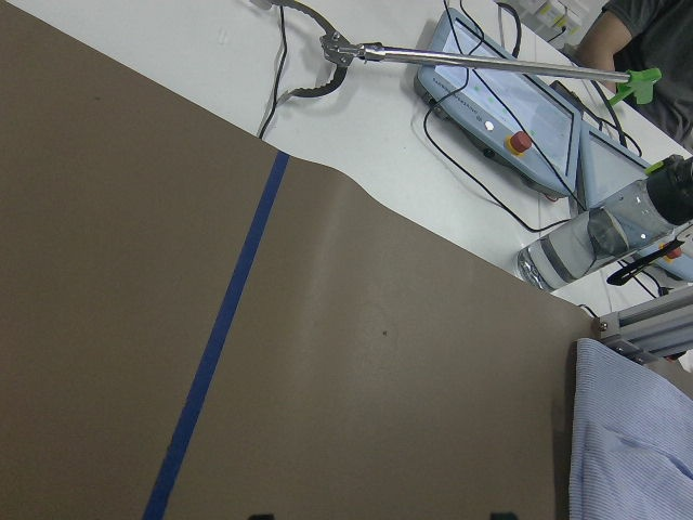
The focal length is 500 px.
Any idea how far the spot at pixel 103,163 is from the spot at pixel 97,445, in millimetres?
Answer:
177
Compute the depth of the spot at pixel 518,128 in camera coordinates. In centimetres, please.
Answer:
75.5
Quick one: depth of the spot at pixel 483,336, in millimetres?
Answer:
441
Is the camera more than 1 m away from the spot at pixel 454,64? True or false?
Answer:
false
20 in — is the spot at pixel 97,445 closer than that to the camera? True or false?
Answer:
true
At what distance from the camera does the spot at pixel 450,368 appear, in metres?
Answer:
0.408
